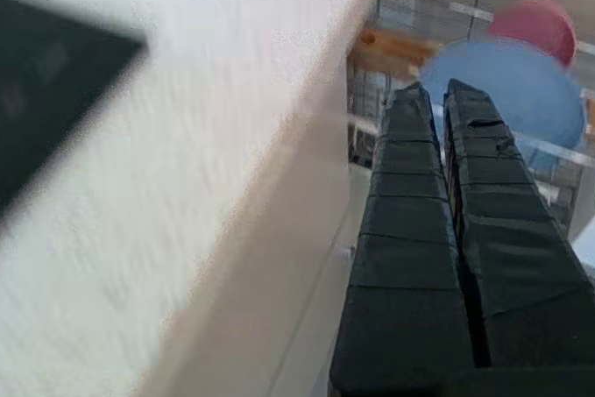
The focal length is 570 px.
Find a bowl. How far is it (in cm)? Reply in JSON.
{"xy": [537, 29], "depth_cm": 69.1}
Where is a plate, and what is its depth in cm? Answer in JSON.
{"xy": [514, 90], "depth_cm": 62.8}
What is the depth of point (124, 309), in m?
0.239
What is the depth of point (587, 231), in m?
0.641
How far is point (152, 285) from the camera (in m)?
0.244
